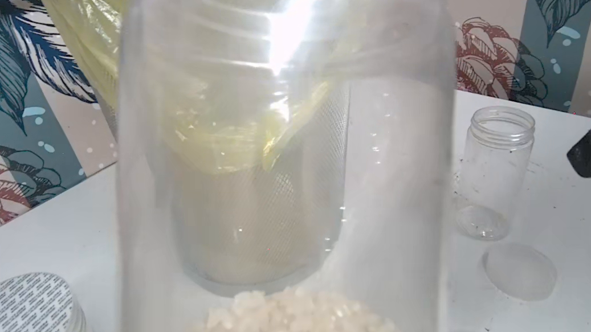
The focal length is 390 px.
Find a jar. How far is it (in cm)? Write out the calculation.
Location: (500, 130)
Edges: (475, 237), (508, 106)
Size in pixels = sqrt((508 - 475)**2 + (237 - 106)**2) = 135 px
Actual size ~ 13.0 cm
Distance from the camera = focal length * actual size / size in pixels = 390 * 13.0 / 135 = 37.6 cm
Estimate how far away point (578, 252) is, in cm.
37.2
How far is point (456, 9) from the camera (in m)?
0.662
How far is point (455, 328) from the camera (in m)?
0.327
